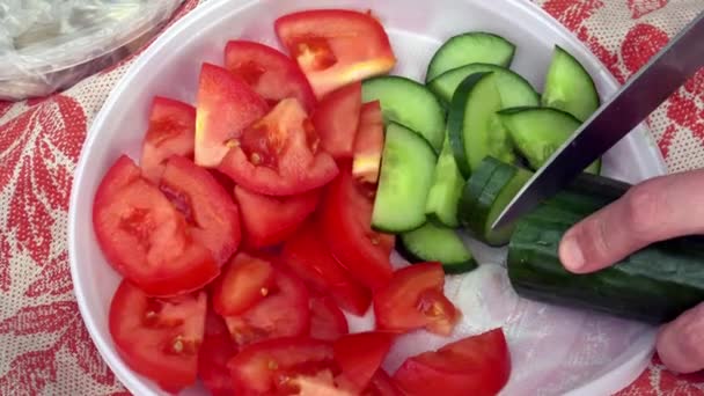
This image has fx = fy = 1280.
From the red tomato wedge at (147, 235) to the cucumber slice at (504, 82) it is 6.6 in.
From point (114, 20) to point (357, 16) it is 4.7 in.
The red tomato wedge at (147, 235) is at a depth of 20.1 in.
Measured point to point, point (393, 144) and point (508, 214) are 2.4 in apart.
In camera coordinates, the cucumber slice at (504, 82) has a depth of 21.8 in.
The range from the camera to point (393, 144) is 21.0 in.
